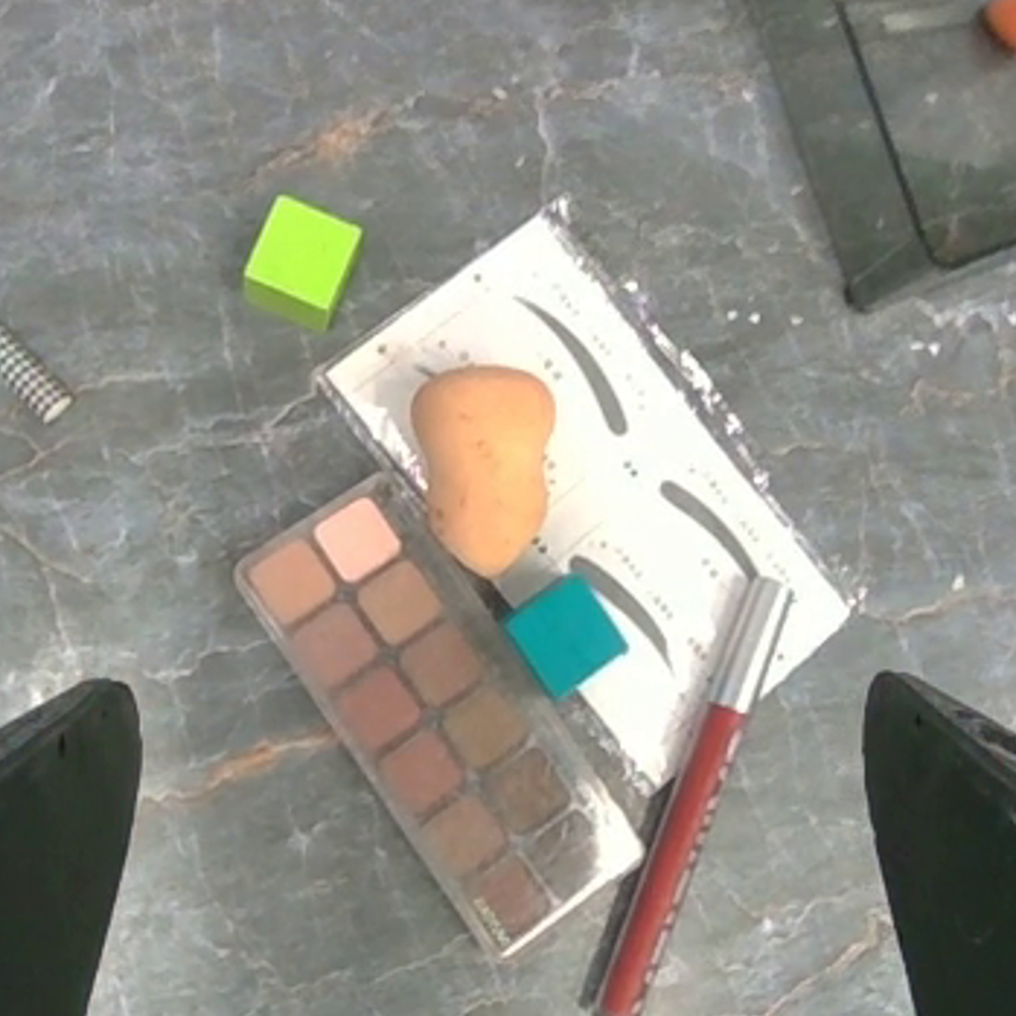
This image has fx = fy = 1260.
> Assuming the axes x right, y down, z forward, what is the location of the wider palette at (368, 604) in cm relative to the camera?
(-3.9, 1.5, 34.5)
